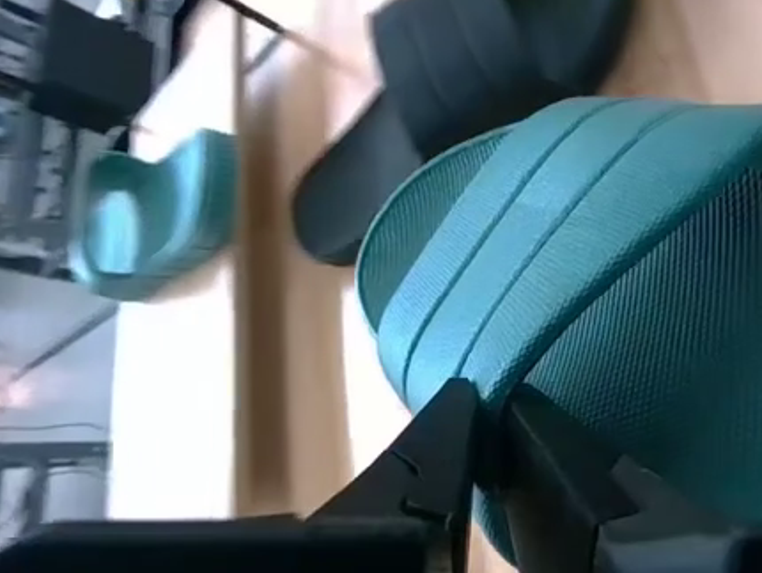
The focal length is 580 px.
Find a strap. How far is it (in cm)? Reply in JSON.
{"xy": [465, 80], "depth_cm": 25.6}
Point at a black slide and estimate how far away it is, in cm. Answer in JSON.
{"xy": [493, 48], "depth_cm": 25.0}
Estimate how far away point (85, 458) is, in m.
3.010
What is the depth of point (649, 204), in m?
0.098
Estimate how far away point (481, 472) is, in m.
0.100
